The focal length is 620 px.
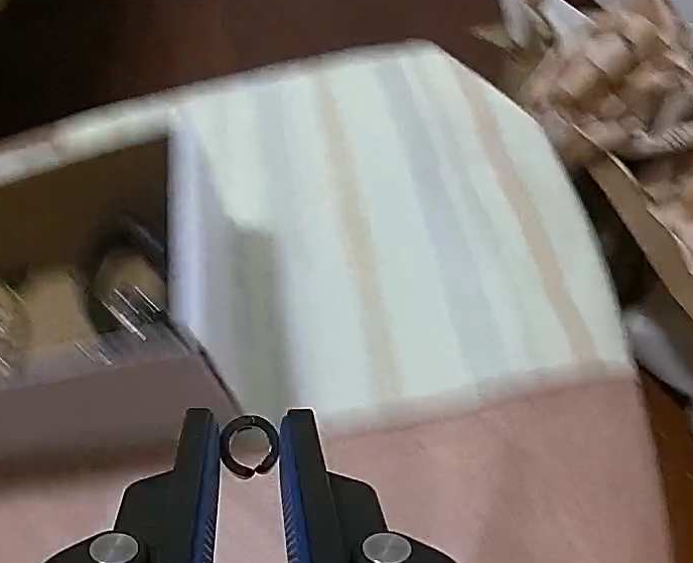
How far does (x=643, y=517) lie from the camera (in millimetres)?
199

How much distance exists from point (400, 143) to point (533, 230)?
0.09 meters

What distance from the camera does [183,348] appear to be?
18.8cm

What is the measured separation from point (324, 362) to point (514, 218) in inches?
4.47

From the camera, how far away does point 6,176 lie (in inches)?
10.13

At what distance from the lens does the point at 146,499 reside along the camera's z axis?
8.9cm

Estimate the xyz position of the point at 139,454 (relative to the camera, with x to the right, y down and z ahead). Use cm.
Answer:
(-8.3, 7.2, 23.8)

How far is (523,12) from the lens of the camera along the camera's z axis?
0.77 metres

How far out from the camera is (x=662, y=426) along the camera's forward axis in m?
0.65

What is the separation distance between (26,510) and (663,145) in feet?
2.17

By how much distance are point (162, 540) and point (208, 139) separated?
1.001 feet

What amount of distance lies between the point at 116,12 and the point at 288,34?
58.6 centimetres

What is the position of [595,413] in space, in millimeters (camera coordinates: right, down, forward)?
(98, 51, 225)

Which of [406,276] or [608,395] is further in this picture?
[406,276]

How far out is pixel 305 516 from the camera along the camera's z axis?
0.09m

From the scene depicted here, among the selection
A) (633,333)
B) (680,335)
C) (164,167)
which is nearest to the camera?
(164,167)

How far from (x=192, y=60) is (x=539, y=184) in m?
1.13

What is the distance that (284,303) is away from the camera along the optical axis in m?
0.28

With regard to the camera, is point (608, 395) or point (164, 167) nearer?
point (608, 395)

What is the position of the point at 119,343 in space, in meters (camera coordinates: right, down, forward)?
(-0.100, 0.028, 0.263)

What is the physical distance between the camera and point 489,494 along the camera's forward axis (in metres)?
0.21

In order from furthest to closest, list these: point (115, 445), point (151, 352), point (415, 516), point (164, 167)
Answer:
point (164, 167)
point (115, 445)
point (415, 516)
point (151, 352)

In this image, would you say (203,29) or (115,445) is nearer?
(115,445)
